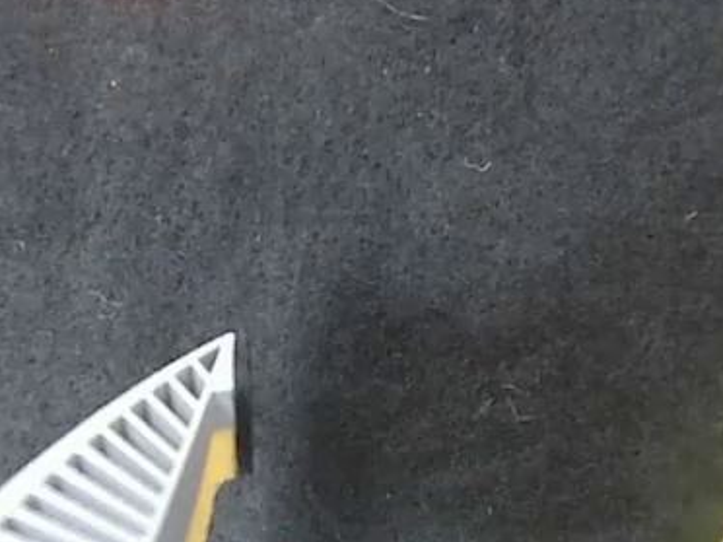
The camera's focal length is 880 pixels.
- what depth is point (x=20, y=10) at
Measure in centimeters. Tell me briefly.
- I'd say 14.6 centimeters.
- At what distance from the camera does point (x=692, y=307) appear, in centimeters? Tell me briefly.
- I'd say 14.2 centimeters.
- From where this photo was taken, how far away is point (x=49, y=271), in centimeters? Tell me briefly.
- Somewhere near 14.5 centimeters.
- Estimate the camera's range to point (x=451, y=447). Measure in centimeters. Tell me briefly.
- Close to 14.2 centimeters.
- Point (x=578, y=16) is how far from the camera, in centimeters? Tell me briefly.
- Maybe 14.3 centimeters.
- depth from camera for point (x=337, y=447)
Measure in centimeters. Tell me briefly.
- Around 14.3 centimeters.
